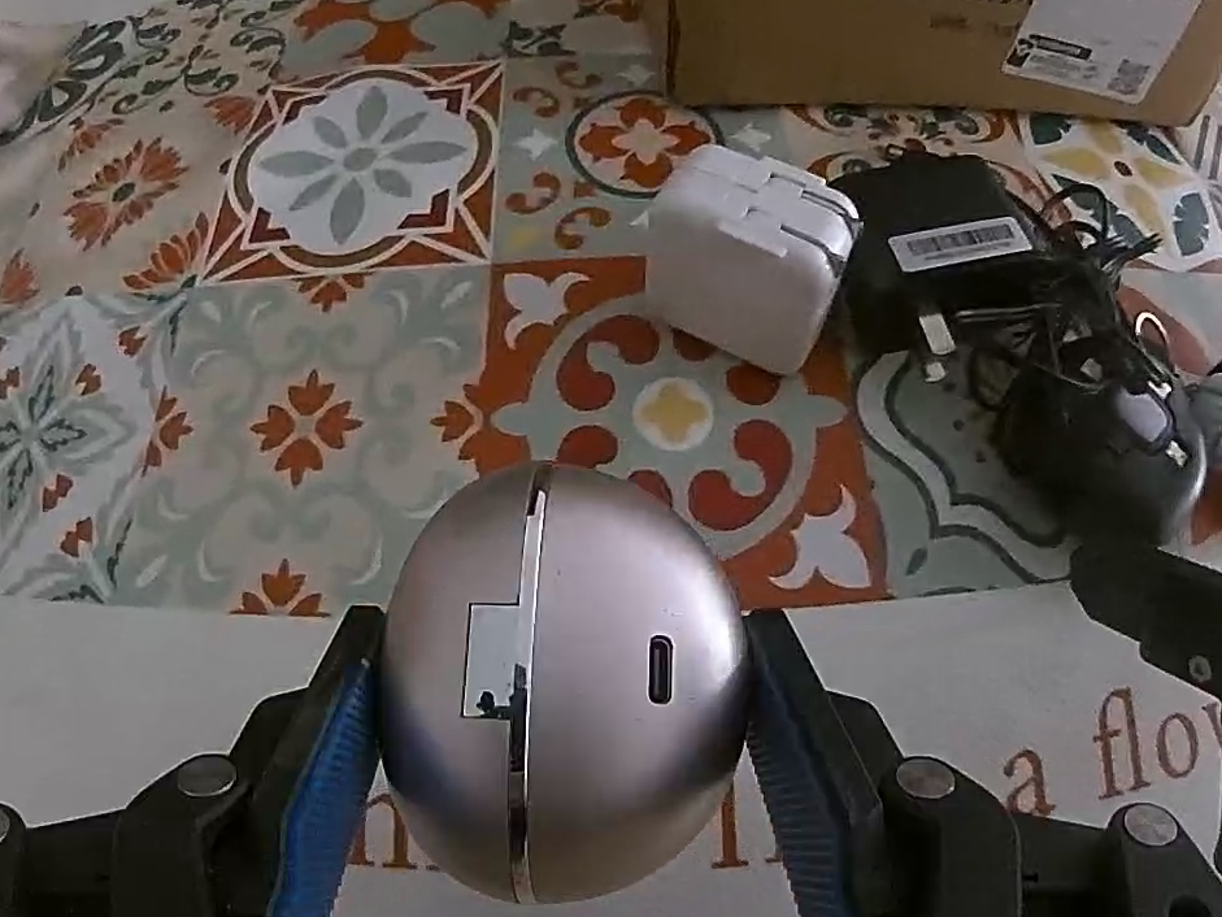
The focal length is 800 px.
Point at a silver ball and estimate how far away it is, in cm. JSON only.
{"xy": [561, 670], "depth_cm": 9.5}
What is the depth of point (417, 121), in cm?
25.5
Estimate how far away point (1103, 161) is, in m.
0.237
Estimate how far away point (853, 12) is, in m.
0.205
